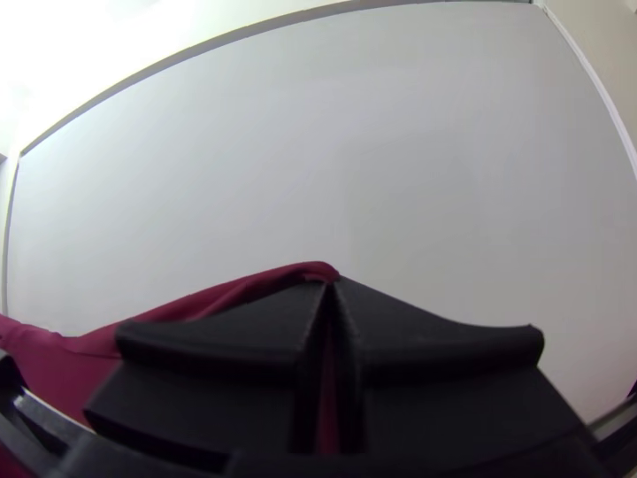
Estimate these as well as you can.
i need the depth for point <134, 178> -> Around 55.9 cm.
How far back from the lens is point <303, 20>? -> Around 54.7 cm.
Could you figure out which of point <158, 149> and point <470, 304> is farther away? -> Point <158, 149>.
